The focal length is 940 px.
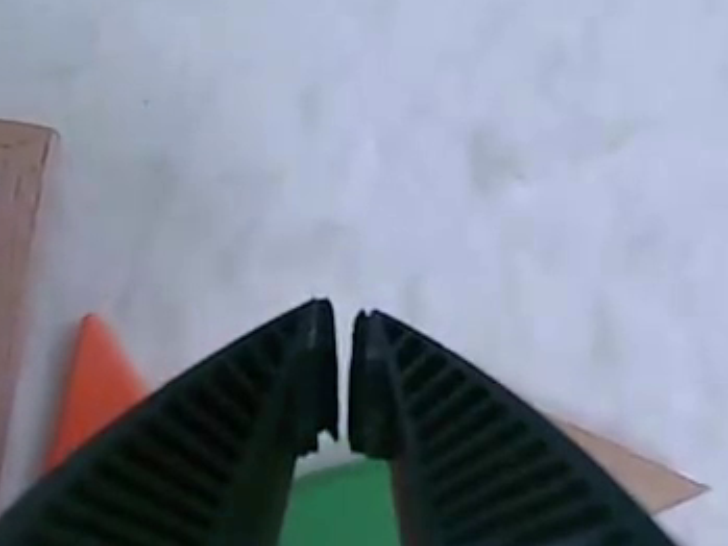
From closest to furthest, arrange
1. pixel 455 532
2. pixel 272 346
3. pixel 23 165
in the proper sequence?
pixel 455 532 → pixel 272 346 → pixel 23 165

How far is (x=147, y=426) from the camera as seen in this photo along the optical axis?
0.105 meters

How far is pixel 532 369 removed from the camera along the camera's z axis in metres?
0.182

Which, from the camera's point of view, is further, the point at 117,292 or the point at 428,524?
the point at 117,292

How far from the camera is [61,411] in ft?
0.561

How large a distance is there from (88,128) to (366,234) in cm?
5.6

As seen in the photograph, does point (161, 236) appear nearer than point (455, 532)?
No

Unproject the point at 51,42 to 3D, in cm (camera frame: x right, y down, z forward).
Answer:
(-6.0, -4.4, 17.9)

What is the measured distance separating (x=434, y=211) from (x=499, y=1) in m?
0.046

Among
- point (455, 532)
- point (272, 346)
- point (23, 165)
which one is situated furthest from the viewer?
point (23, 165)

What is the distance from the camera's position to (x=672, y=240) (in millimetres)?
186

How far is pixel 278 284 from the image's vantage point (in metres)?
0.179

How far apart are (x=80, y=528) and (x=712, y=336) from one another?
13.4cm

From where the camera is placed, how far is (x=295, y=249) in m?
0.180

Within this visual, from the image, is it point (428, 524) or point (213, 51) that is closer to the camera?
point (428, 524)

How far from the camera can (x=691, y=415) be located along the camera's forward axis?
184 millimetres

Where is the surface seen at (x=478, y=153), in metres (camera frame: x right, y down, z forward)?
(0.023, -0.024, 0.184)

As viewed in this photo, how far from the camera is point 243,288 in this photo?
0.179 meters

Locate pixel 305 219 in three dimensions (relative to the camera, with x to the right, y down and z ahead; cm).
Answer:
(-1.1, -1.0, 18.1)

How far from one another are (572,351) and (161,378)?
0.255 ft

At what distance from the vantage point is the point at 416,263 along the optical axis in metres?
0.182

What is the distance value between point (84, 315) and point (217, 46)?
2.24 inches
